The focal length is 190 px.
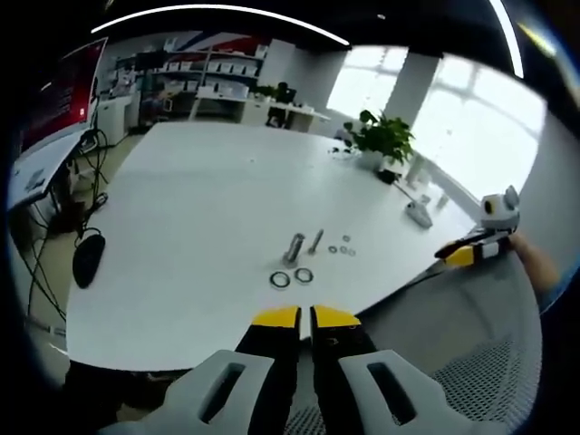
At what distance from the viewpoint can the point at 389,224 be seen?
0.60 metres

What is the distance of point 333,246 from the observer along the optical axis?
0.43 meters

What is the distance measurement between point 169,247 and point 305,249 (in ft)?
0.89

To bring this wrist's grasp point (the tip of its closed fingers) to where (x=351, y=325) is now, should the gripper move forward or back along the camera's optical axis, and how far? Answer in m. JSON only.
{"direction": "back", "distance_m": 0.046}

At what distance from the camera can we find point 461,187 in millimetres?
1813

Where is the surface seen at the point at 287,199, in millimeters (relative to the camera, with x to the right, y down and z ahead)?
(-37, -58, 520)

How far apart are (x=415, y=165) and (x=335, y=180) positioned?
73.3 centimetres

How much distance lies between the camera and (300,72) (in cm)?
419.9

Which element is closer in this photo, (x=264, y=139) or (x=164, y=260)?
(x=164, y=260)

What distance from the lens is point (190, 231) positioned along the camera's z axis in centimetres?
33.1

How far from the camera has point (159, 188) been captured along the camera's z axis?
392 mm

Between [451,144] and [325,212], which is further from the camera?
[451,144]

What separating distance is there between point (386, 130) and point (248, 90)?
3.03 metres

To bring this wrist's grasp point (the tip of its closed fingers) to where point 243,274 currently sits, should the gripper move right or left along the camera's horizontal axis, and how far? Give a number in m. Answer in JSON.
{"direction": "left", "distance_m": 0.095}

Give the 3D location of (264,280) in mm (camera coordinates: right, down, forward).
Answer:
(-62, 99, 307)

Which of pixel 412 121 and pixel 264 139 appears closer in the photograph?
pixel 264 139

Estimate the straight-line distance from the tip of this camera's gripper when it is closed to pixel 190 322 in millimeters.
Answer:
196

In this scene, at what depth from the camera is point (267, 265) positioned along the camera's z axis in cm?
33.4

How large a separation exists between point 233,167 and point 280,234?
31.9 centimetres

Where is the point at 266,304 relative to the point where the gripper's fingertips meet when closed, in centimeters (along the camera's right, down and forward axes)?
(-5.1, 7.8, 15.1)

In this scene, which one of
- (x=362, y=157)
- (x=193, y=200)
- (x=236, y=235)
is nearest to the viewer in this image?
(x=236, y=235)

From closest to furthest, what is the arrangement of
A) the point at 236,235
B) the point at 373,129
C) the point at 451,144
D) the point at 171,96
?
the point at 236,235, the point at 373,129, the point at 451,144, the point at 171,96

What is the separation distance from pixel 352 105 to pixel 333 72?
123.6 centimetres

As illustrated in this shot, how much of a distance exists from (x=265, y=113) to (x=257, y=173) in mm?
2633

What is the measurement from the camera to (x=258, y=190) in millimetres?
512

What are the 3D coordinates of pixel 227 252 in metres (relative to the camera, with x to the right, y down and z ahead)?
(-0.134, 0.057, 0.326)

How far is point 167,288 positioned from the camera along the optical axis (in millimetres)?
230
